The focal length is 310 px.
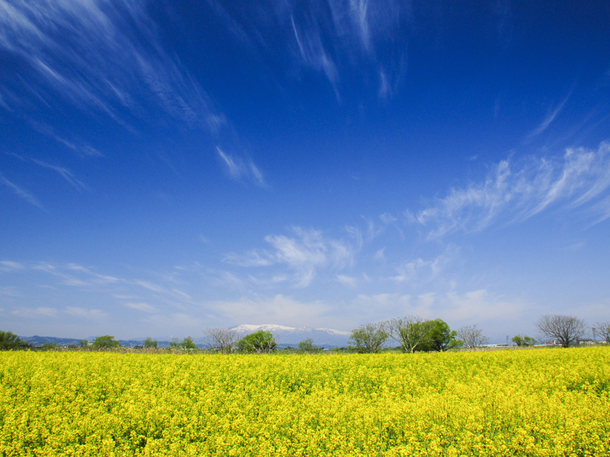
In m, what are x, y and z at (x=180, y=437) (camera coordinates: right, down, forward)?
(-3.05, 5.18, 7.50)

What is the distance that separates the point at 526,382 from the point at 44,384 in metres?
19.9

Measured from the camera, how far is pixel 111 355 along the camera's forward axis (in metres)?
20.0

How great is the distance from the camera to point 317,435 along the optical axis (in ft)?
22.5

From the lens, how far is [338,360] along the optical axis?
1762 cm

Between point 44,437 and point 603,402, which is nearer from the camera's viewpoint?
point 44,437

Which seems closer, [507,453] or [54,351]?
[507,453]

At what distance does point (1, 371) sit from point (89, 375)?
13.2 ft

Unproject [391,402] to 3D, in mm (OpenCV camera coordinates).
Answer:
(2771, 5705, 10107)

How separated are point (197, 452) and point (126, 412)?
350cm

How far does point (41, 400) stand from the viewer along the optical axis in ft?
34.5

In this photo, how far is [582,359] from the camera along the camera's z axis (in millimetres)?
18532

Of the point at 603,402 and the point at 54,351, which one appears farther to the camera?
the point at 54,351

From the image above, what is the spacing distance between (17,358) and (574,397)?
24.4 meters

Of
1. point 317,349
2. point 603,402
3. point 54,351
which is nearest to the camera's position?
point 603,402

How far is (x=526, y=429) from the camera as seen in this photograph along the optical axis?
7082 millimetres

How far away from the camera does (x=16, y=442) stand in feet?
22.7

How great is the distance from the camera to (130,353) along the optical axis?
20.7m

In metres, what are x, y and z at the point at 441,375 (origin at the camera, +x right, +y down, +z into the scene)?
(6.83, 7.50, 15.75)

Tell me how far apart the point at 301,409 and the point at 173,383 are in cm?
721

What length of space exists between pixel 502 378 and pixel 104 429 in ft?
50.6

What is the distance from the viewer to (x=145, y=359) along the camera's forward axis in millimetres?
17877

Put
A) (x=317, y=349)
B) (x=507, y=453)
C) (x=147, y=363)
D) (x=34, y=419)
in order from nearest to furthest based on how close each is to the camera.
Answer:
(x=507, y=453) < (x=34, y=419) < (x=147, y=363) < (x=317, y=349)
